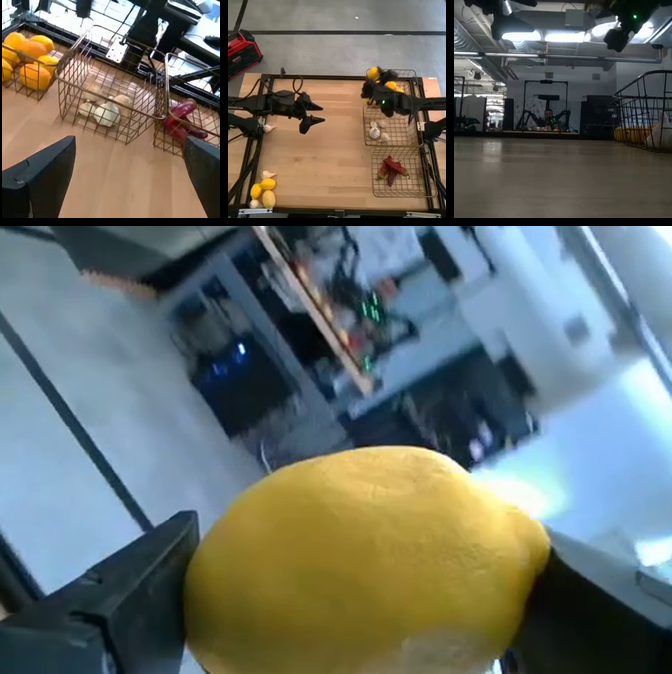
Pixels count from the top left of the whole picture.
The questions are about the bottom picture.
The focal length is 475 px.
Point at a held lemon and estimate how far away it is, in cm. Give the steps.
Position in the image: (362, 580)
Edges: (235, 500), (482, 670)
Apparent size = √((482 − 235)² + (670 − 500)²) = 300 px
True size ≈ 5.3 cm
Depth = focal length × true size ÷ apparent size = 475 × 5.3 ÷ 300 = 8.4 cm
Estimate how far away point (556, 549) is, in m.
0.081
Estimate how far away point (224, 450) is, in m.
2.791
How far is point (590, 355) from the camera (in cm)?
290.5
